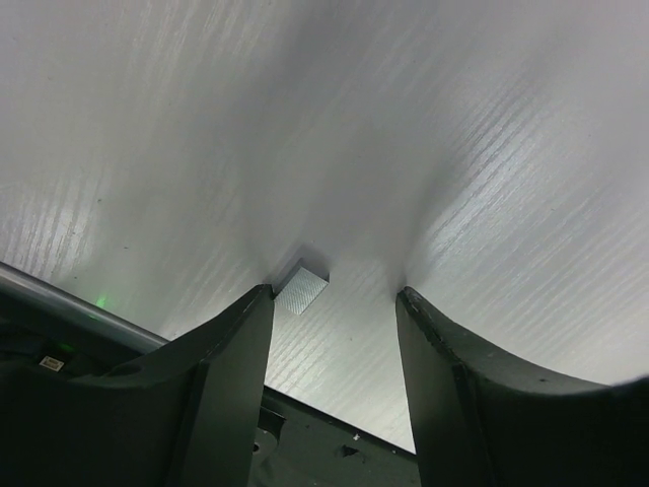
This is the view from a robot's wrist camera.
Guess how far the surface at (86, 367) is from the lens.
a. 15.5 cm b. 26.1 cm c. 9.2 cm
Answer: a.
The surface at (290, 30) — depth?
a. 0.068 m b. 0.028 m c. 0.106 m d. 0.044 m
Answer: c.
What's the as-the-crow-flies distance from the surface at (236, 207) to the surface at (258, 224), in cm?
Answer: 0.9 cm
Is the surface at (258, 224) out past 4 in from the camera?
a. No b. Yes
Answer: b.
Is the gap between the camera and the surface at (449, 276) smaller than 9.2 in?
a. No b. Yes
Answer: b.
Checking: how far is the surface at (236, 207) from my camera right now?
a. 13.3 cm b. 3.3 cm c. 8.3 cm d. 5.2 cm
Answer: a.
